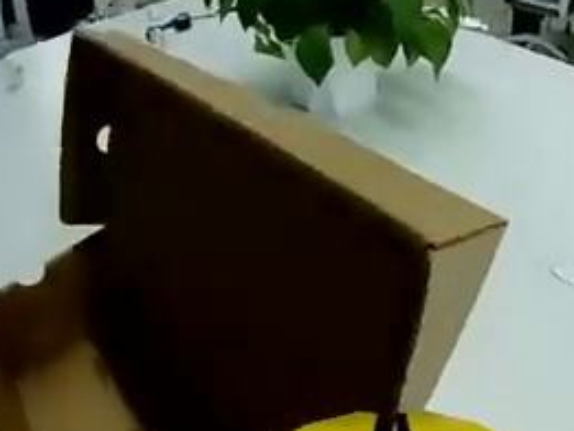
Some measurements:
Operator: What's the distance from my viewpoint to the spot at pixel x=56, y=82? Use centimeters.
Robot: Around 97.9 centimeters
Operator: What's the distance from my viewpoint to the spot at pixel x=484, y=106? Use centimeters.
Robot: Around 67.0 centimeters
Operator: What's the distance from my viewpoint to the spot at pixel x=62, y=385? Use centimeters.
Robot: Around 34.8 centimeters
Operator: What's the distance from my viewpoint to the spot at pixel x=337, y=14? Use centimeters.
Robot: Around 54.3 centimeters
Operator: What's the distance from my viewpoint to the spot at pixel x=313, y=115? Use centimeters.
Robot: Around 68.4 centimeters
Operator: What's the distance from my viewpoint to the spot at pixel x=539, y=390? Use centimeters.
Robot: Around 29.7 centimeters
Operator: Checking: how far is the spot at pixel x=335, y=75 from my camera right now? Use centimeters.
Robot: Around 63.4 centimeters
